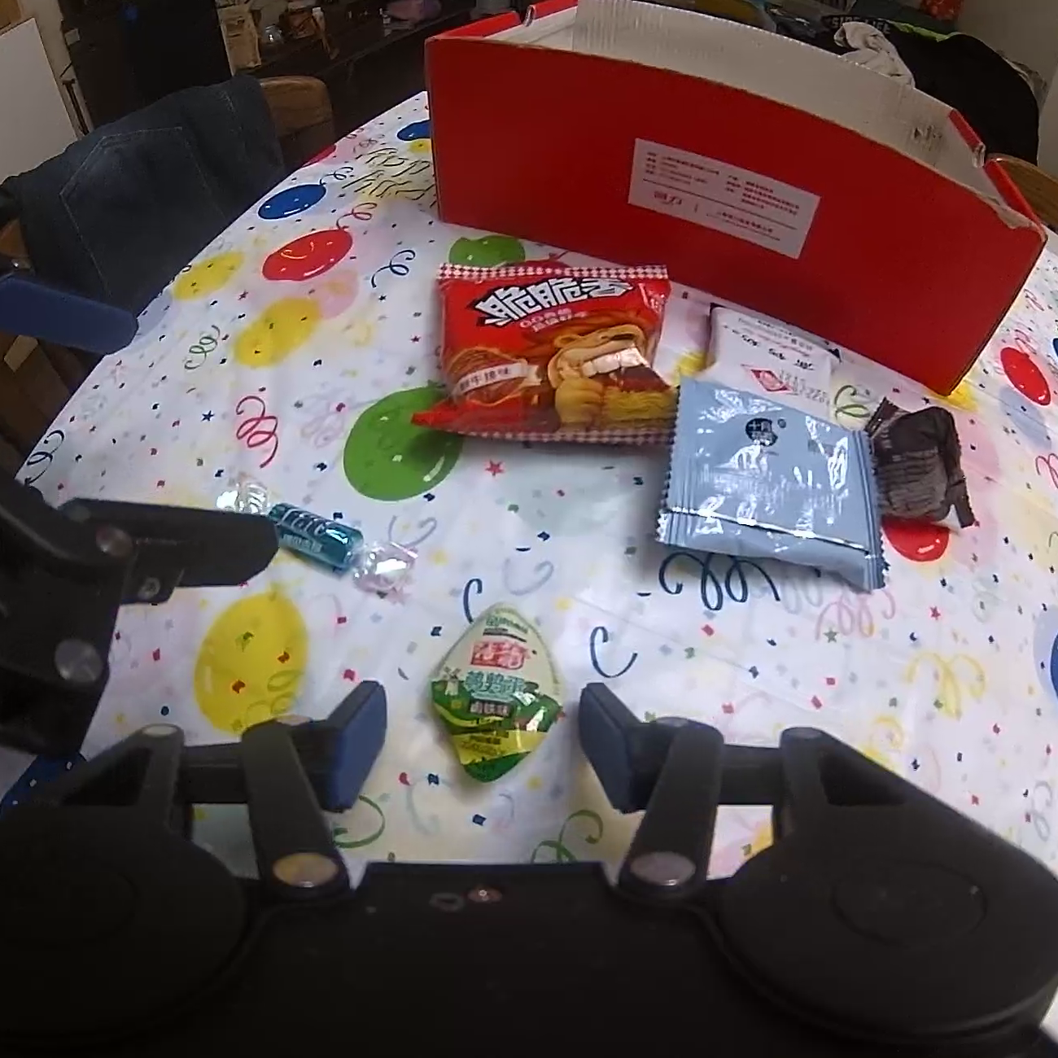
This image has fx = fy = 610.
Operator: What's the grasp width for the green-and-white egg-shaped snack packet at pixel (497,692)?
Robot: Approximately 1.3 in.
